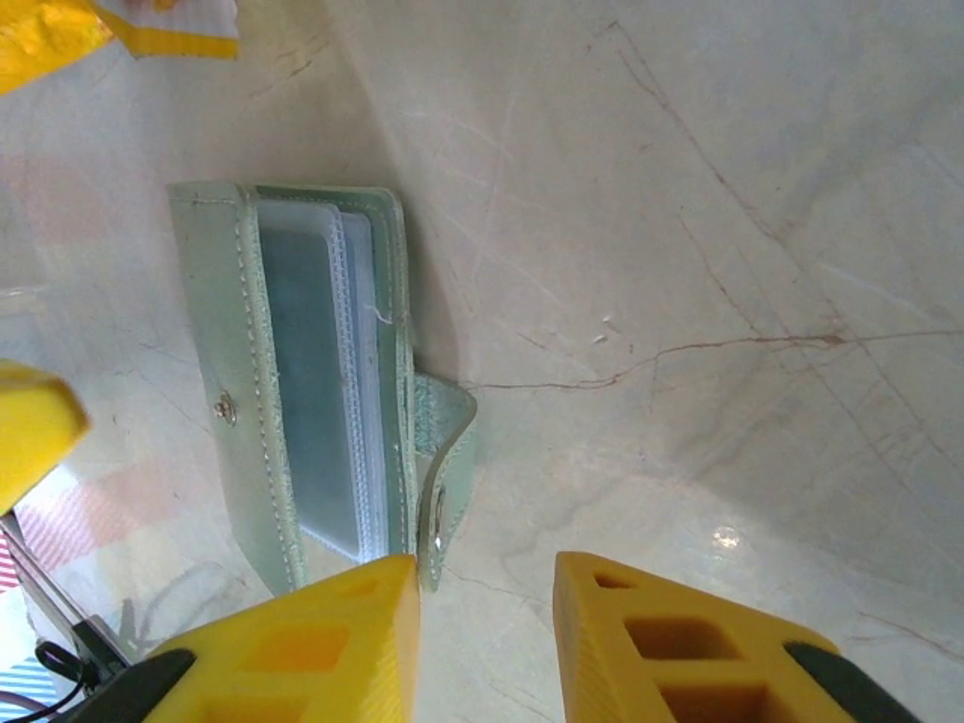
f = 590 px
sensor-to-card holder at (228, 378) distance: 14 cm.
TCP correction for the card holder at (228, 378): Left 6 cm, up 1 cm.
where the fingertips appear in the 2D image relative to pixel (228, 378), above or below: Below.
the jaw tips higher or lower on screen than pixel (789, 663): Higher.
